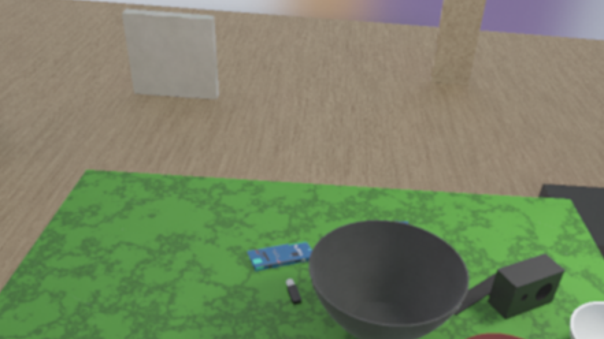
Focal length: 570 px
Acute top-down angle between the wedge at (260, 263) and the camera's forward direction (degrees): 71 deg
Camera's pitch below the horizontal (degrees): 31 deg
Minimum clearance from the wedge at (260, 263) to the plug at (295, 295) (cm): 4.9 centimetres
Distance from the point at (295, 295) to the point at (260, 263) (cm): 10.8 centimetres
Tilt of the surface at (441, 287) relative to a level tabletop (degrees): 59 deg
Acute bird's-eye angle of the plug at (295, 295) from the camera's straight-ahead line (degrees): 17 deg
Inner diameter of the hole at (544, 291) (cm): 3.9 centimetres
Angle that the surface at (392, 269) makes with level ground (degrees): 55 deg
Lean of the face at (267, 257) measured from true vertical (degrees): 82 deg
